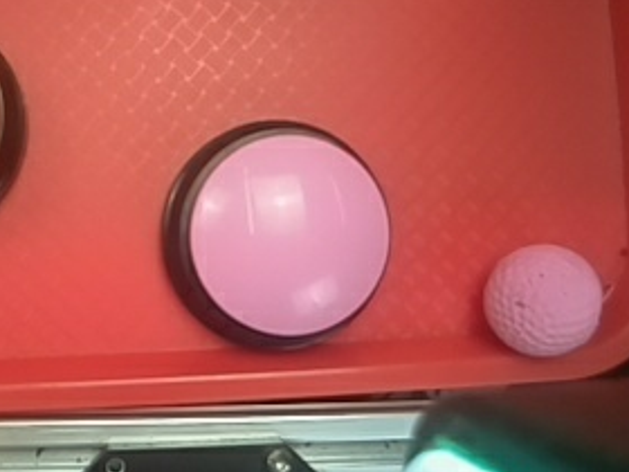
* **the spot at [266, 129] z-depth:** 27.6 centimeters
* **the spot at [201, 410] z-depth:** 28.6 centimeters
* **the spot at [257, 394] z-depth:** 28.5 centimeters
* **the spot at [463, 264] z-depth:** 31.6 centimeters
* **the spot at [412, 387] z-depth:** 30.0 centimeters
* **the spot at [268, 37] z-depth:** 30.2 centimeters
